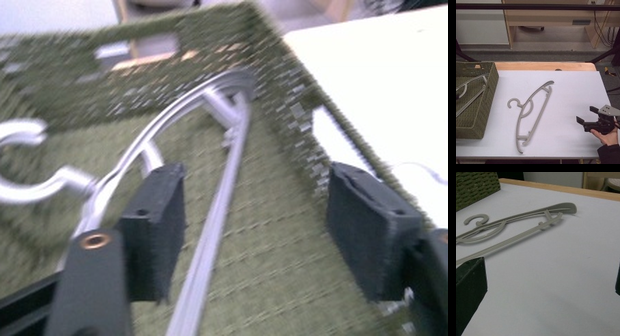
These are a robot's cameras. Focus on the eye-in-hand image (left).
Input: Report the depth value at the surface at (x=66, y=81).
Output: 312 mm
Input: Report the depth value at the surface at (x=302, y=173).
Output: 293 mm
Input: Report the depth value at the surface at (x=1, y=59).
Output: 276 mm
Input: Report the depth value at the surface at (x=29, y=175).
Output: 288 mm
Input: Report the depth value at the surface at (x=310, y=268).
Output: 255 mm
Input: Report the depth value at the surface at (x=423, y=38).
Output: 486 mm
